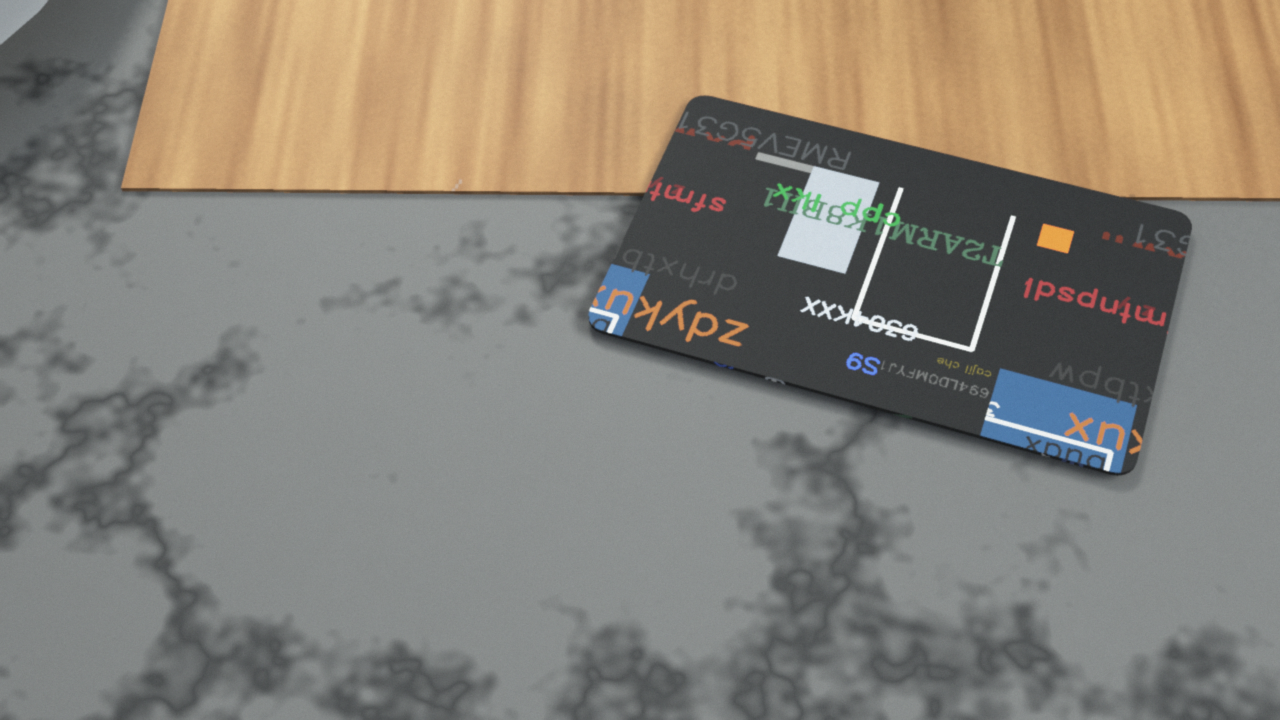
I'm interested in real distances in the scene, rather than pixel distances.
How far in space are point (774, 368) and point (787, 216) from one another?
31mm

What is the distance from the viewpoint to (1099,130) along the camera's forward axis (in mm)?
315

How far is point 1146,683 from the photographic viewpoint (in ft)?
0.83

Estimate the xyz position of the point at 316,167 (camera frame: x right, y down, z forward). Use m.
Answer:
(-0.054, -0.032, 0.311)

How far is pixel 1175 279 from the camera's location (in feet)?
0.96

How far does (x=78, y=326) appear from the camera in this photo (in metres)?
0.29

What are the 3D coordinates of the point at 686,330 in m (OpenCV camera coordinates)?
(0.007, -0.005, 0.289)

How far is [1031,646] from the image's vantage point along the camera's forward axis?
25.7 cm

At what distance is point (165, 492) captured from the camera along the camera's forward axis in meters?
0.27

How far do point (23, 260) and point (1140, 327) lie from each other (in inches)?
7.01

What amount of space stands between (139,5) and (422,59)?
0.06 meters

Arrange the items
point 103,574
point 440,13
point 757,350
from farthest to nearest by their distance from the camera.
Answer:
point 440,13, point 757,350, point 103,574

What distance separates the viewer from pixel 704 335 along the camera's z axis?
0.29 m

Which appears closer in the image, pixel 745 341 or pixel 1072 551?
pixel 1072 551

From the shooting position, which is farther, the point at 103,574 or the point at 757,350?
the point at 757,350

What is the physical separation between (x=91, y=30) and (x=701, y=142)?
0.11m

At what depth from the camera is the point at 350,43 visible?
32.9cm

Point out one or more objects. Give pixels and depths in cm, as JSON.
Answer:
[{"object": "card", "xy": [902, 281], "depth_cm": 29.4}]
